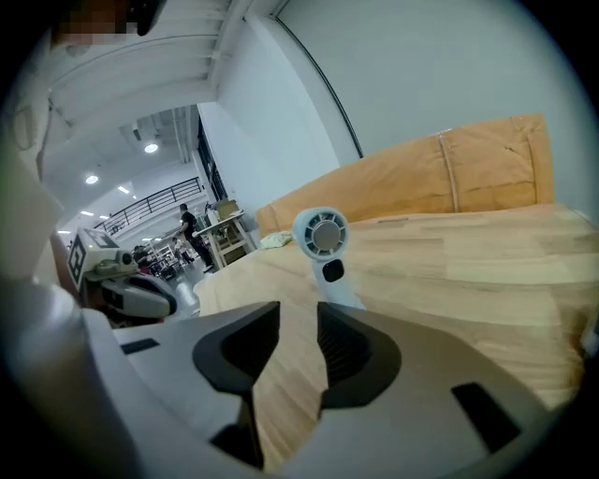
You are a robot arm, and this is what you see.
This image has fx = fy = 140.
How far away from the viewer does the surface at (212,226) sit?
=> 140.7 cm
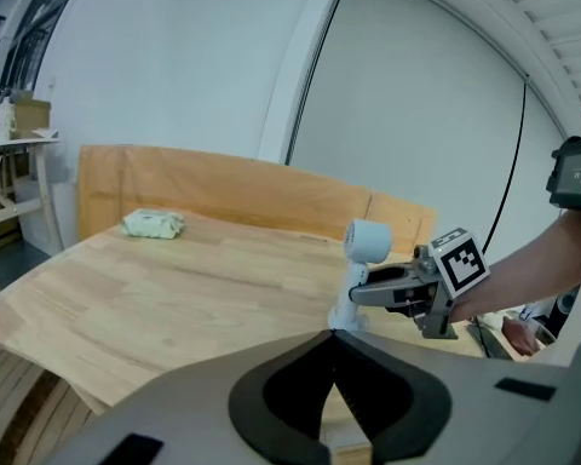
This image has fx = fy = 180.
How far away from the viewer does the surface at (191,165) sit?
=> 75.6 cm
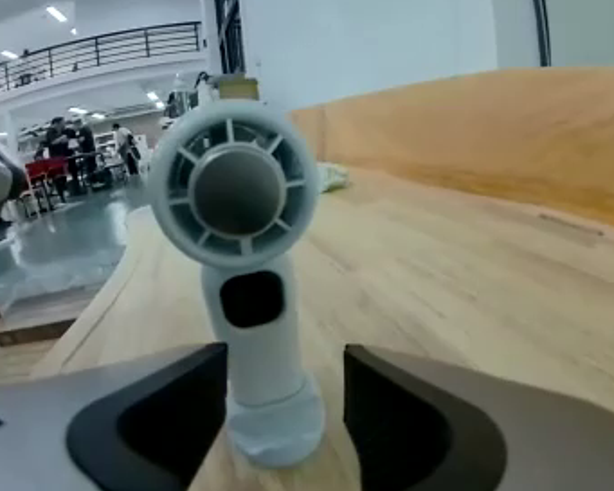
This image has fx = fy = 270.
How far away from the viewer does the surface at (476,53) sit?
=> 49.2 cm
